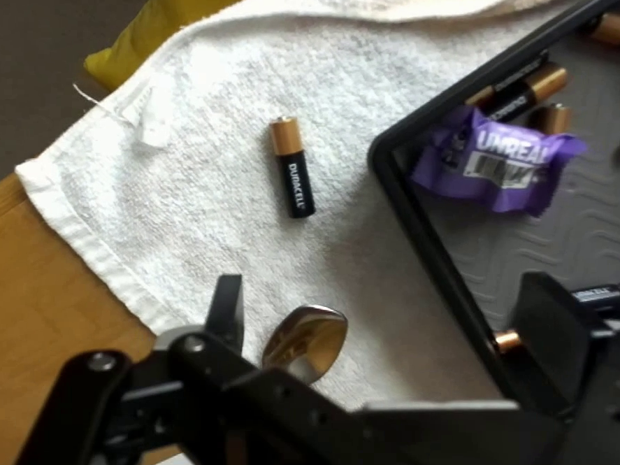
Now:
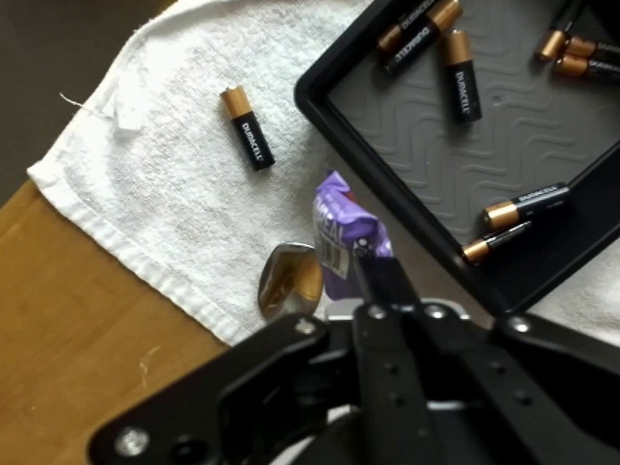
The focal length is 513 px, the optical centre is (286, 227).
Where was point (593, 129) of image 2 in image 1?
out of view
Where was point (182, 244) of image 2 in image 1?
[187, 281]
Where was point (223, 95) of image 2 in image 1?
[273, 125]
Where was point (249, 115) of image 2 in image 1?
[299, 154]
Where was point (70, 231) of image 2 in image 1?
[56, 246]
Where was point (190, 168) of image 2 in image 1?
[214, 199]
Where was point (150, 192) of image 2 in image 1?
[162, 219]
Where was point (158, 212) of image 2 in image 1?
[166, 242]
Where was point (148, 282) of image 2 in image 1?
[139, 317]
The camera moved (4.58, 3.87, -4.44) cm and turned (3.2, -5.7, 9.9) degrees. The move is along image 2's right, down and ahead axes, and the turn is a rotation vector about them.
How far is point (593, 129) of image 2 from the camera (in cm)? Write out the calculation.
Match in image 1: out of view, so can't triangulate
Depth: about 29.6 cm
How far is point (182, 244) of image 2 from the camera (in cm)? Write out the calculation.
Match in image 1: (187, 281)
Lens distortion: small
With the camera's turn undone = (187, 281) rotated by (-3.2, 5.7, -9.9) degrees = (251, 321)
Shift in y = 321 - 244 = 77 px
Pixels from centre = 321 - 227 = 94 px
Depth = (focal length * move down - pixels from centre * move ahead) / shift = (513 * 3.87 - 94 * (-4.44)) / 77 = (1985.31 - (-417.36)) / 77 = 2402.67 / 77 = 31.2 cm
